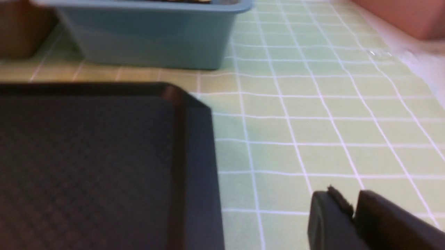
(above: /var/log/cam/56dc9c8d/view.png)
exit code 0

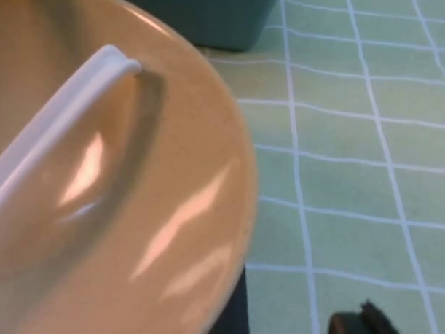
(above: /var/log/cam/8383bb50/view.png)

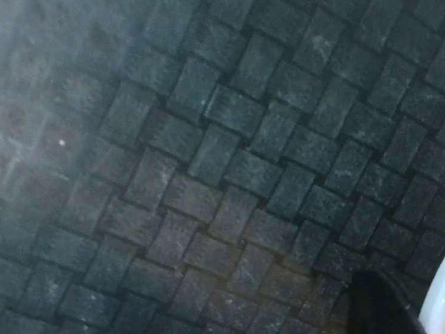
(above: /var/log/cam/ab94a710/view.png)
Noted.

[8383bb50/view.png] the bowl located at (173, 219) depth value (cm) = 20.9
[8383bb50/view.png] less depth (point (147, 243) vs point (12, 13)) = point (147, 243)
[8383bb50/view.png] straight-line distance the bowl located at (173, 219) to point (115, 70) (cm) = 5.6
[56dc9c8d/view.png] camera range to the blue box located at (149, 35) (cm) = 33.1
